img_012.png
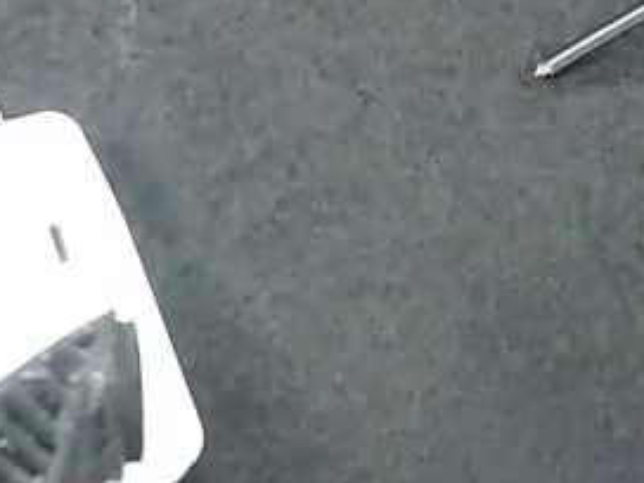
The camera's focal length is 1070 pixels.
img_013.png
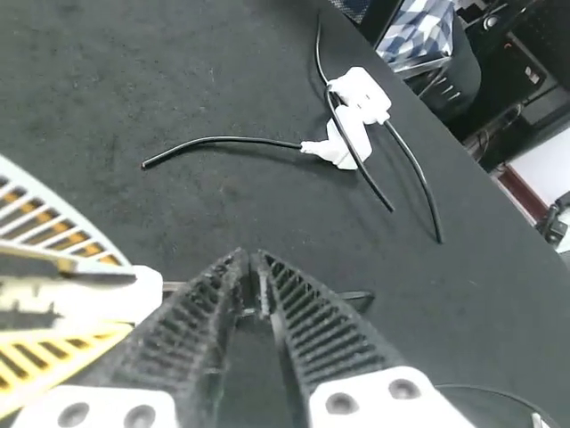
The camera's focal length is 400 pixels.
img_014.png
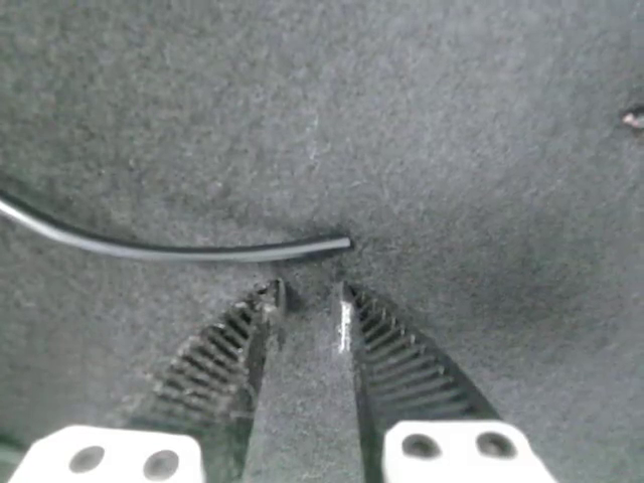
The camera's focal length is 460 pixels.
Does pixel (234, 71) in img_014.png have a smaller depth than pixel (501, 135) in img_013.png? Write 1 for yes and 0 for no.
1
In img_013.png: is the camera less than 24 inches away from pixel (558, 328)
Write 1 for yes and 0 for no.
1
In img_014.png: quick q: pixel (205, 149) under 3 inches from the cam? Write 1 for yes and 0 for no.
0
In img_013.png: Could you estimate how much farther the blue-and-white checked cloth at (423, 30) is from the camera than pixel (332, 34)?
10 inches
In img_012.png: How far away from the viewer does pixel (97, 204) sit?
5 inches
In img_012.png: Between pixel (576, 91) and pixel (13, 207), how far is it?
4 inches
